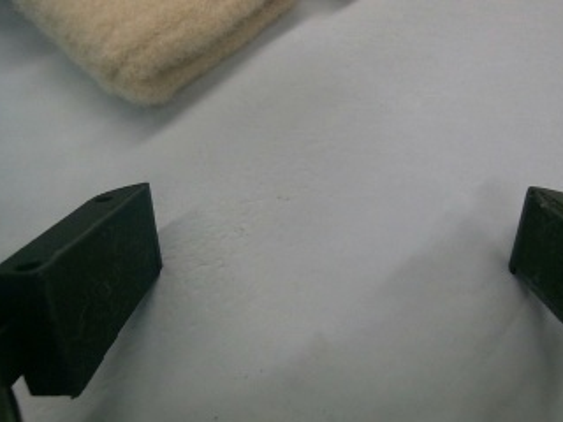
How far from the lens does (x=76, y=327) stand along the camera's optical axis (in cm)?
6.5

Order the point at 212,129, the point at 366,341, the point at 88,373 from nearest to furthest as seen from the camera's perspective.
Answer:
the point at 88,373 < the point at 366,341 < the point at 212,129

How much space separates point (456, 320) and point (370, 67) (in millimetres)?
84

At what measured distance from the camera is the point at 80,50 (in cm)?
10.8

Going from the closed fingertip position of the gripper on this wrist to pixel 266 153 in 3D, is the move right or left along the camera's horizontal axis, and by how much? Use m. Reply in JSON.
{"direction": "left", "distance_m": 0.023}

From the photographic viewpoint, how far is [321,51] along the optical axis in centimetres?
12.9

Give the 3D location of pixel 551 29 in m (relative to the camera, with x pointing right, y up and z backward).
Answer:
(0.098, 0.066, -0.130)

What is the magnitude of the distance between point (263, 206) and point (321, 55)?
5.9 cm

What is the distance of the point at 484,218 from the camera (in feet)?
0.334

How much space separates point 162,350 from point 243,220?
1.48 inches

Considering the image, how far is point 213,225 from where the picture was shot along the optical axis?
4.13 inches

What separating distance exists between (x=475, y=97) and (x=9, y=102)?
5.81 inches

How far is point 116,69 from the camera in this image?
105mm

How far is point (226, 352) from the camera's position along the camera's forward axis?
0.301 feet

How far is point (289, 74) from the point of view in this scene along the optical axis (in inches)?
4.93

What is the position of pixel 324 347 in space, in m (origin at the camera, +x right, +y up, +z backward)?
(0.010, -0.033, -0.091)

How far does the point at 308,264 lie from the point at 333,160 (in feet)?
0.106

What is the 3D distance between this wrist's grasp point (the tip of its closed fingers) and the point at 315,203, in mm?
11

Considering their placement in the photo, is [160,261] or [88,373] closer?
[88,373]

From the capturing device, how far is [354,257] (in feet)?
0.326

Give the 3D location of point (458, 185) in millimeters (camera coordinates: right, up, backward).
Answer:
(51, 7, -106)

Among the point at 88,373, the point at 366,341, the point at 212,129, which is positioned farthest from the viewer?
the point at 212,129

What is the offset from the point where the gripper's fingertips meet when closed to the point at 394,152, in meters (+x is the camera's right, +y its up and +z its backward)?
(0.015, 0.020, -0.001)

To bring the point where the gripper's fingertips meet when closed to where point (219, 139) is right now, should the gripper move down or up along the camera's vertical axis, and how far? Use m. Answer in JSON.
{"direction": "up", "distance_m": 0.023}

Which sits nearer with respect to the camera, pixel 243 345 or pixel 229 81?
pixel 243 345

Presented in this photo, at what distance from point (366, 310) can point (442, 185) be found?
43 mm

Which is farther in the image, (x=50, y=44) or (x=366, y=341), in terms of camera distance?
(x=50, y=44)
